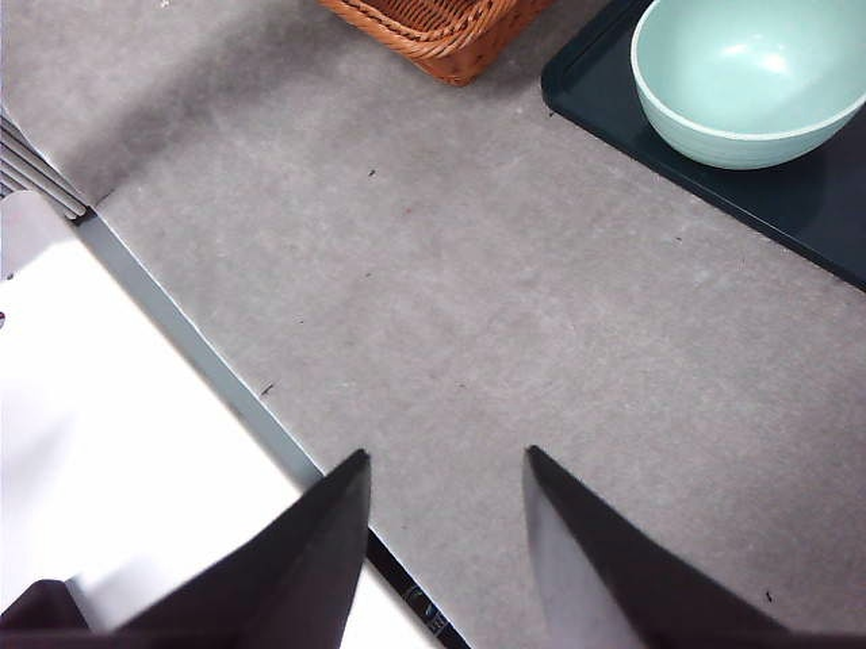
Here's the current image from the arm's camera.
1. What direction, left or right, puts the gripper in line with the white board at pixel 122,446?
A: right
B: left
B
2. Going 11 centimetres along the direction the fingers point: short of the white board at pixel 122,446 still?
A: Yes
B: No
A
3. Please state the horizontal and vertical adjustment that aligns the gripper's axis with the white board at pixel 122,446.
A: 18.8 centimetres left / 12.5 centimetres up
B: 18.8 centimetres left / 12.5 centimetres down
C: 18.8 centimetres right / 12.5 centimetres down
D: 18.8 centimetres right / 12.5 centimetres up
B
